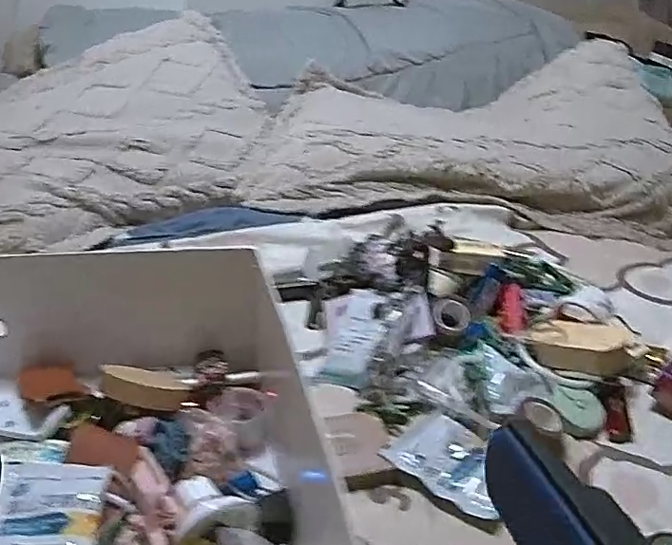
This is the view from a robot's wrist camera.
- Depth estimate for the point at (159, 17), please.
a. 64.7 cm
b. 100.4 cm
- b. 100.4 cm
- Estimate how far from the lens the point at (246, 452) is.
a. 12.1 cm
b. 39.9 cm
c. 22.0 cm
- b. 39.9 cm
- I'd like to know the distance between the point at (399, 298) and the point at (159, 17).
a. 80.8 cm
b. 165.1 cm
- a. 80.8 cm
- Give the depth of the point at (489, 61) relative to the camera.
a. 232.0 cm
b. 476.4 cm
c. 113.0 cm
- c. 113.0 cm
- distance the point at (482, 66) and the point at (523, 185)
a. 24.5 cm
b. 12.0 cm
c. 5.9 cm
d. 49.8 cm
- d. 49.8 cm
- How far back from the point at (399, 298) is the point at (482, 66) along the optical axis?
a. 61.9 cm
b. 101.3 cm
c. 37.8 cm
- a. 61.9 cm
